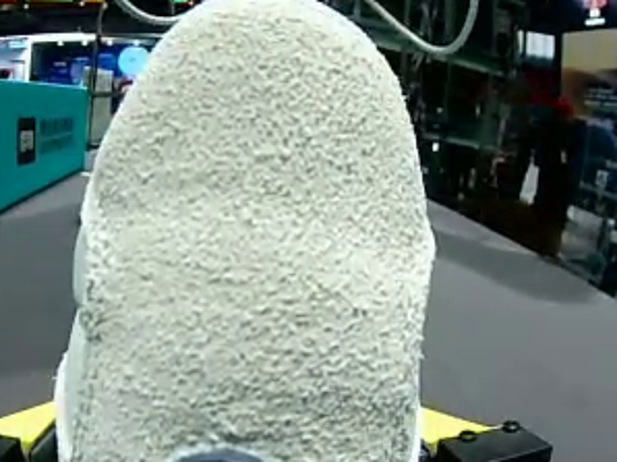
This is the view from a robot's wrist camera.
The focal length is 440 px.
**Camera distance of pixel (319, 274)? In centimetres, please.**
6.6 centimetres

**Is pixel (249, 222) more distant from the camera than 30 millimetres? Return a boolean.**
true

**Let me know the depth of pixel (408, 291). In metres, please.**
0.071 metres

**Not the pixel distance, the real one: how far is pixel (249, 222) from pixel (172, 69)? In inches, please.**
1.1 inches

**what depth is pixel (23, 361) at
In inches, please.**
6.2 inches

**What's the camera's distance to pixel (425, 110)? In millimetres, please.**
2536 millimetres

